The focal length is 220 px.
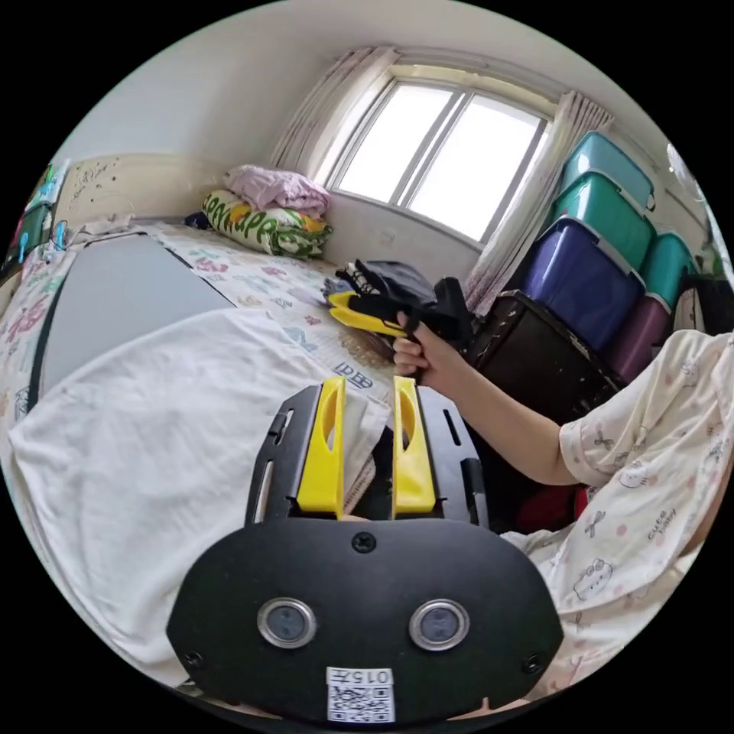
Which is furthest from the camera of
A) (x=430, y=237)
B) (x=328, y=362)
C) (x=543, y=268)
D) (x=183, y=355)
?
(x=430, y=237)

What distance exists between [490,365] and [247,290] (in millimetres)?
961

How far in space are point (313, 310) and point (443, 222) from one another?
4.908 ft

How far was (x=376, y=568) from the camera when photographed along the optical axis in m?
0.039

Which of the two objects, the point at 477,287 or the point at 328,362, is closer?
the point at 328,362

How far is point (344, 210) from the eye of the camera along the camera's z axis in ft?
4.857

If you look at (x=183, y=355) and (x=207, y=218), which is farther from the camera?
(x=207, y=218)

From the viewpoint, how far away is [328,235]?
1.604m

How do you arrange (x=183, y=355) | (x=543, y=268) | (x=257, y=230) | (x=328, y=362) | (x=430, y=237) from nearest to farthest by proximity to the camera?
(x=183, y=355), (x=328, y=362), (x=543, y=268), (x=257, y=230), (x=430, y=237)

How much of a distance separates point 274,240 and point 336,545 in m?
1.631

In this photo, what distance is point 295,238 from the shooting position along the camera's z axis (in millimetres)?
1334

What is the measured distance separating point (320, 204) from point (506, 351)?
170.4cm

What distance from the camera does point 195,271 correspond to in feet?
1.994

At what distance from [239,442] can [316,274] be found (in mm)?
1256

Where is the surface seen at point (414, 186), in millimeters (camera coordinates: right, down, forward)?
(396, -1616, 1391)

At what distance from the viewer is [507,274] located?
3.297ft

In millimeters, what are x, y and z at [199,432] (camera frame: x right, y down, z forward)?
(-194, 66, 196)

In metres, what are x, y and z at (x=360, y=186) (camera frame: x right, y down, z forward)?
(-0.080, -1.850, 1.623)

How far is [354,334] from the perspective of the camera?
71.5 centimetres

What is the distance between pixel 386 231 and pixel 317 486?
5.911ft

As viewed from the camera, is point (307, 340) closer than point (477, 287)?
Yes

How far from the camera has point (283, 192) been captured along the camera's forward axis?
1.071 m

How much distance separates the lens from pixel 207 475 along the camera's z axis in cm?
17.0
